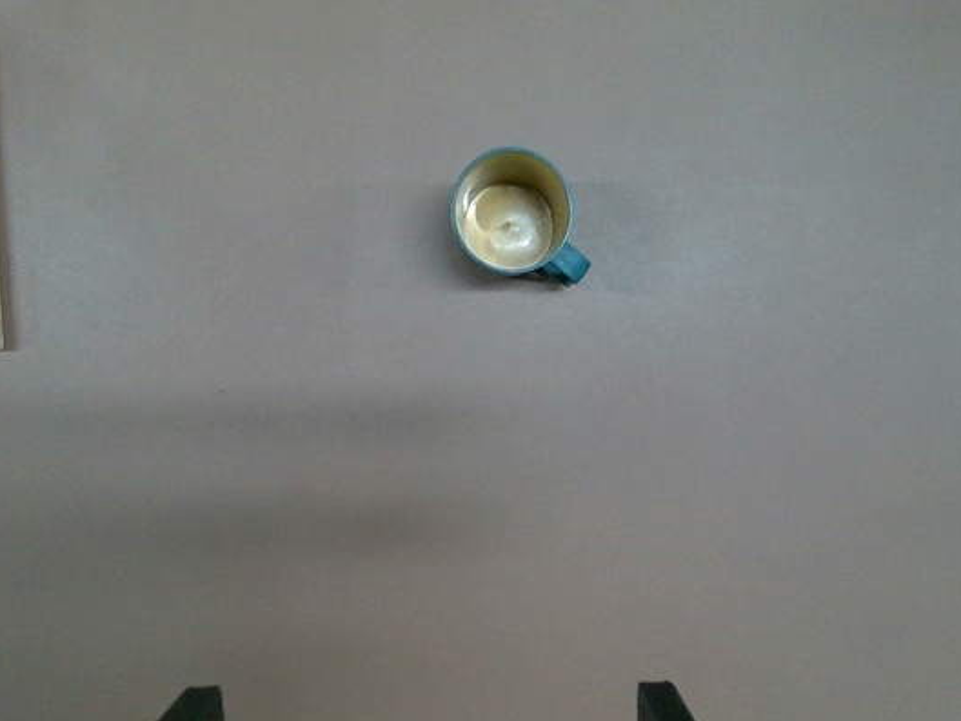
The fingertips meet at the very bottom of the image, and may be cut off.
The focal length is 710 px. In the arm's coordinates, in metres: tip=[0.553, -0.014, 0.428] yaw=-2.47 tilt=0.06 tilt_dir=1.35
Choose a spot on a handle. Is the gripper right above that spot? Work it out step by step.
Handle: pixel (567, 267)
Spot straight below the gripper: (484, 432)
Error right in the image: about 0.062 m
Error up in the image: about 0.126 m
Image right, in the arm's axes = (cos(yaw), sin(yaw)) = (cos(-2.47), sin(-2.47)) = (-0.783, -0.622)
Image up, in the arm's axes = (-sin(yaw), cos(yaw)) = (0.622, -0.783)
Move = error right * image right + error up * image up = 0.062 * (-0.783, -0.622) + 0.126 * (0.622, -0.783) = (0.030, -0.137) m
New position = tip + move = (0.553, -0.014) + (0.030, -0.137) = (0.583, -0.151) m
Length of the move = sqrt(0.030^2 + (-0.137)^2) = 0.140 m
Lined up (within 0.02 m)? 0.140 >= 0.02, so no
